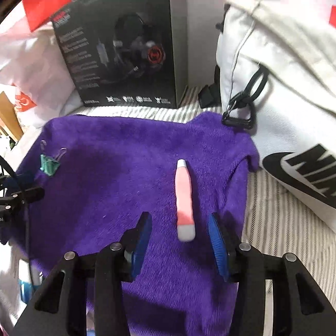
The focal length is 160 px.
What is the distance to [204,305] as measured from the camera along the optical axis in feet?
0.324

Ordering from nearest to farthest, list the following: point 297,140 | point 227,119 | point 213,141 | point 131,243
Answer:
1. point 131,243
2. point 297,140
3. point 227,119
4. point 213,141

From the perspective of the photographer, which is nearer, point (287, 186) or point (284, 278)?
point (284, 278)

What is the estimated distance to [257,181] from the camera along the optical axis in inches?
6.66

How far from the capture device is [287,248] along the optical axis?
0.393 feet

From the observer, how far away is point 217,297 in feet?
0.330

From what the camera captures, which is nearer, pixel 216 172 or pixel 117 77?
pixel 216 172

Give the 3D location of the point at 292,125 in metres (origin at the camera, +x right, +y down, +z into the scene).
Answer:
(0.101, -0.037, 0.099)

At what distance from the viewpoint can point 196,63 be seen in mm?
252

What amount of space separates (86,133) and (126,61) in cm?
12.5

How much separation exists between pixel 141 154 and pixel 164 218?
0.283 feet

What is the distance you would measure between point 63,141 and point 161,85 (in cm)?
19.1

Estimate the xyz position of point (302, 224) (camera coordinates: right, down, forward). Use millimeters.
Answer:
(159, 66, 130)

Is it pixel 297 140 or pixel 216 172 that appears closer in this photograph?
pixel 297 140

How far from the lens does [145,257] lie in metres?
0.133

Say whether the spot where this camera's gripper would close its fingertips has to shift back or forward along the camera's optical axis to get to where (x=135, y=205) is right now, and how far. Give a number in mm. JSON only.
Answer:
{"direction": "forward", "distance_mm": 38}

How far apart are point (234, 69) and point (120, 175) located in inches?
6.69

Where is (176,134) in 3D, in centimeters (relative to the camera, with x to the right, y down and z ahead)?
(0.9, -3.9, 18.1)

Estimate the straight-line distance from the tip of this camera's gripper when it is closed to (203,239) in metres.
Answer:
0.035

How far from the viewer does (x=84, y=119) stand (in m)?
0.214

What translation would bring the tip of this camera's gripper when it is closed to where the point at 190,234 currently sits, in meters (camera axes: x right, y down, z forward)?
(0.008, 0.016, 0.005)

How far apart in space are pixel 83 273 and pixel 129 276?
0.087ft

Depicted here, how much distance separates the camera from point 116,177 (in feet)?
0.612

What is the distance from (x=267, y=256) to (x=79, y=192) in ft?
0.677

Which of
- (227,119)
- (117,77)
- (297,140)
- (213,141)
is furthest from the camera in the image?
(117,77)

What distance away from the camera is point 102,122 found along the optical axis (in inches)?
8.10

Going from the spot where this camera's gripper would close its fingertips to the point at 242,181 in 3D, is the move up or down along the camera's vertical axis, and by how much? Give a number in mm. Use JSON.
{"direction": "up", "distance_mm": 31}
